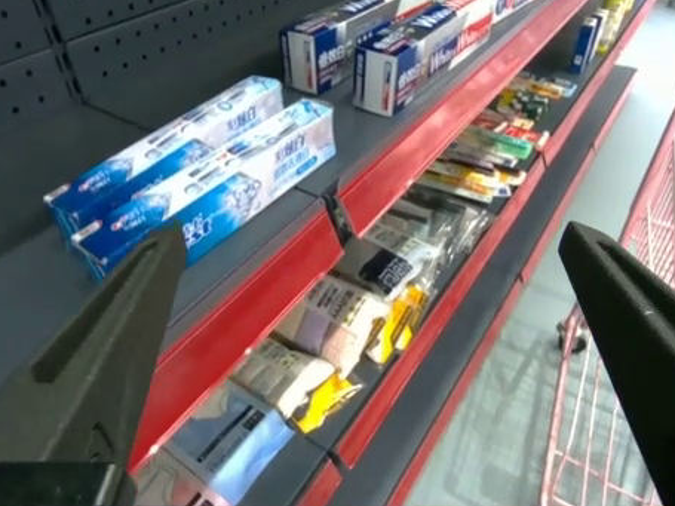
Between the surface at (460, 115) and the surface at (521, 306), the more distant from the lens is the surface at (521, 306).
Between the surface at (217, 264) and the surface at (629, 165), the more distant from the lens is the surface at (629, 165).
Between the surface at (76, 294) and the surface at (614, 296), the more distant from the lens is the surface at (76, 294).
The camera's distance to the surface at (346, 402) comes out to 700 mm.
